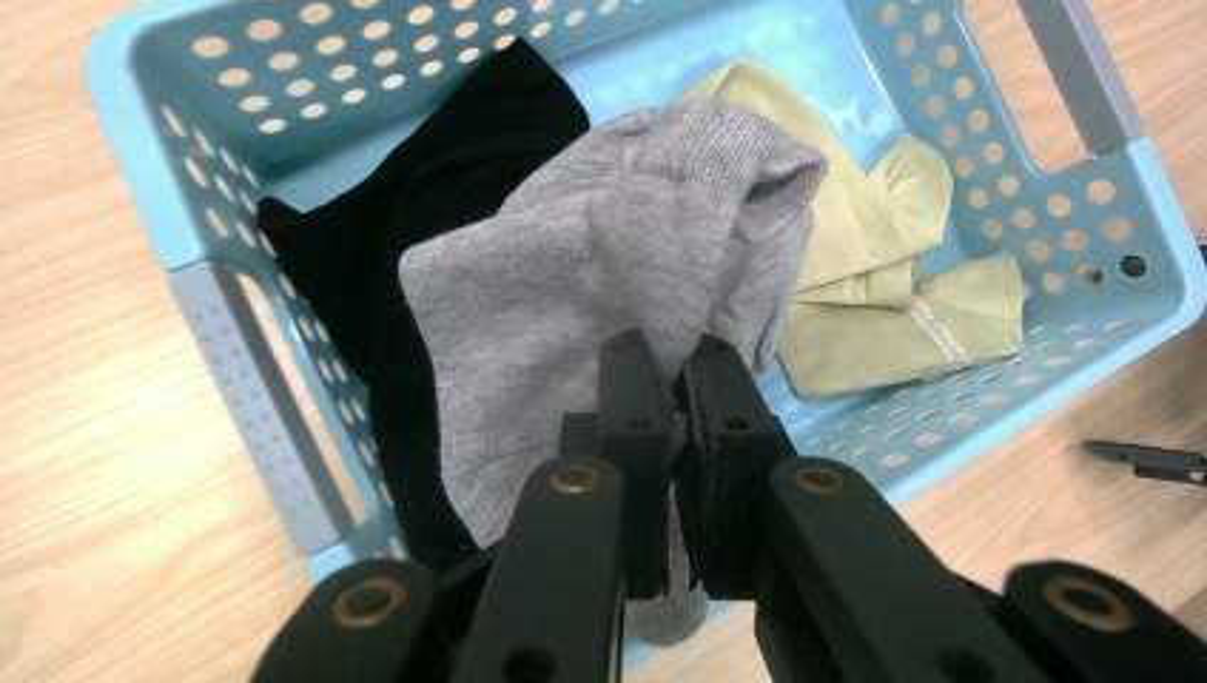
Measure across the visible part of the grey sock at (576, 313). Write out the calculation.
Actual span ≈ 9.6 cm
Edge pixels: (438, 403), (821, 156)
Span in pixels = √((821 − 438)² + (403 − 156)²) = 456 px
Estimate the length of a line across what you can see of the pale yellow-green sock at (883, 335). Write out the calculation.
Actual span ≈ 10.1 cm
Edge pixels: (784, 361), (1021, 300)
Span in pixels = √((1021 − 784)² + (361 − 300)²) = 245 px
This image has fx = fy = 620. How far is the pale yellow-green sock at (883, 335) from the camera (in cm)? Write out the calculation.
Depth = focal length × actual span / span in pixels = 620 × 10.1 / 245 = 25.6 cm
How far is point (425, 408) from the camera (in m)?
0.23
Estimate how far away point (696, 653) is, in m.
0.26
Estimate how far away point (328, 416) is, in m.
0.19
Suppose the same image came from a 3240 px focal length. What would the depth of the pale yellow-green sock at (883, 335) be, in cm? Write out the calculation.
Depth = focal length × actual span / span in pixels = 3240 × 10.1 / 245 = 133.6 cm
